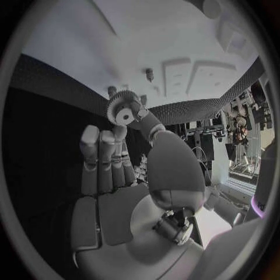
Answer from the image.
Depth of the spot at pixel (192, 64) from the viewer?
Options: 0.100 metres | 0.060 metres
0.100 metres

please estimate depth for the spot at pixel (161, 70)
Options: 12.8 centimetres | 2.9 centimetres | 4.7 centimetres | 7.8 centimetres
12.8 centimetres

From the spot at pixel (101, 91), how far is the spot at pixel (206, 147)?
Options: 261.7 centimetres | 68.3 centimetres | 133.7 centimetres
133.7 centimetres

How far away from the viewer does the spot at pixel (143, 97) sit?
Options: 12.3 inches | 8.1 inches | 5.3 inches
8.1 inches

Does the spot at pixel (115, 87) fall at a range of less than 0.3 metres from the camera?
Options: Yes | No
Yes

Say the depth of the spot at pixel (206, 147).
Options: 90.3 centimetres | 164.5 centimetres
90.3 centimetres

